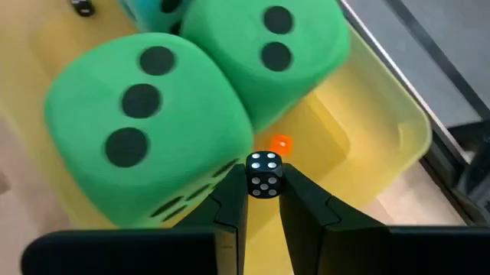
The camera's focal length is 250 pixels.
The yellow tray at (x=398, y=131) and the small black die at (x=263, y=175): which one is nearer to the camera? The small black die.
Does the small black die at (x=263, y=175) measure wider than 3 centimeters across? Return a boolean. False
